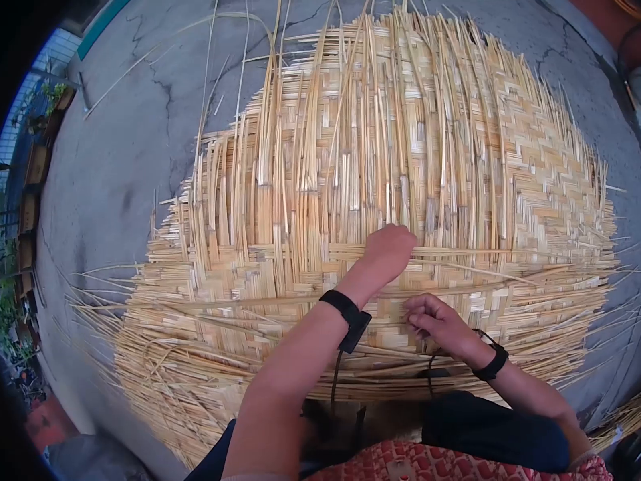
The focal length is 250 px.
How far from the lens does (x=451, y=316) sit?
0.327 metres

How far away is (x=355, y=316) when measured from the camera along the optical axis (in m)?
0.329

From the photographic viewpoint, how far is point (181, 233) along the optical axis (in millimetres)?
511

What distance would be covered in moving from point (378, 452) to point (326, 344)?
156mm

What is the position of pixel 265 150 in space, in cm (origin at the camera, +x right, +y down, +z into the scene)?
(-11.8, -18.7, 48.2)

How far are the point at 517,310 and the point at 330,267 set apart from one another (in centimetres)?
45.7

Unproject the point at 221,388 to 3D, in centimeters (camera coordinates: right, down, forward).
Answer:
(-28.8, 39.4, 54.8)

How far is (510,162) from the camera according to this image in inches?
16.56

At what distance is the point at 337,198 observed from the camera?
47.6 cm

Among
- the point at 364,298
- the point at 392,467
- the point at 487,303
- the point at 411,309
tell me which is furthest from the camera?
the point at 487,303

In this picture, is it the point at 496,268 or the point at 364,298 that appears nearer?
the point at 364,298

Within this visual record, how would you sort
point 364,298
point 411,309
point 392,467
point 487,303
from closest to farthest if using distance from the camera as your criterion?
point 392,467
point 364,298
point 411,309
point 487,303

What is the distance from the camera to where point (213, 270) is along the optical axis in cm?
51.9

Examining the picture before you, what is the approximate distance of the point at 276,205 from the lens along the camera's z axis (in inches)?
19.10

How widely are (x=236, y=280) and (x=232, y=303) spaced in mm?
52

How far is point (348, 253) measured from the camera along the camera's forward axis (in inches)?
18.68

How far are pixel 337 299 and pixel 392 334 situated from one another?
0.226 m

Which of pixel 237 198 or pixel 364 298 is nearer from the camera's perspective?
pixel 364 298

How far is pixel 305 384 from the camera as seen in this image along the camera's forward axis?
0.258 metres

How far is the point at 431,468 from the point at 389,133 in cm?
54.8

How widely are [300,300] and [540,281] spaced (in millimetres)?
581

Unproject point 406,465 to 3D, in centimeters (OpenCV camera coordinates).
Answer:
(7.8, 23.3, 16.2)
